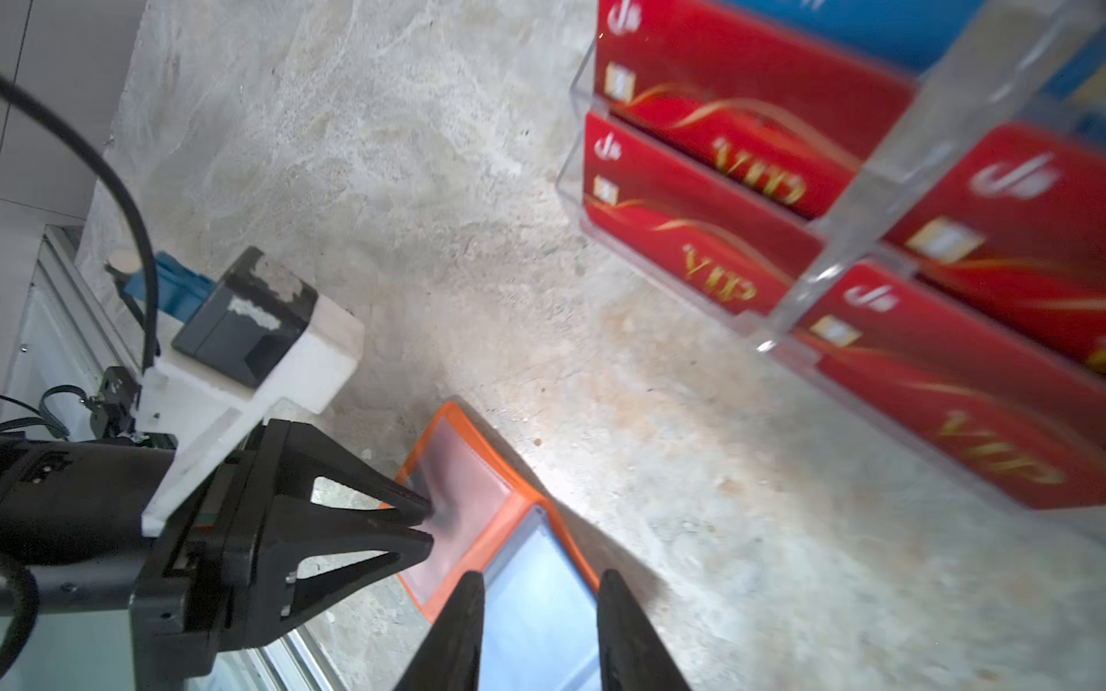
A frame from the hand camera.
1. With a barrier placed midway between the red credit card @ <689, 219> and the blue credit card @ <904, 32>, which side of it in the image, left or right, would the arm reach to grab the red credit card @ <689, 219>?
left
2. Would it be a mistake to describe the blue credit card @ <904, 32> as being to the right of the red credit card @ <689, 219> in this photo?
no
